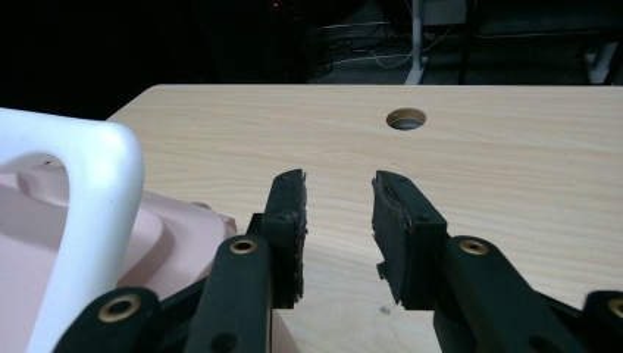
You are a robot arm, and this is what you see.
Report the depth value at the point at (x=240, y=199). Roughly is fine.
Maybe 369 millimeters.
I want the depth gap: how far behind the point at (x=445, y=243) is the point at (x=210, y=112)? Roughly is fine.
About 465 millimeters further away.
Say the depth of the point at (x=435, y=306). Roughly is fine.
The depth is 74 millimeters.
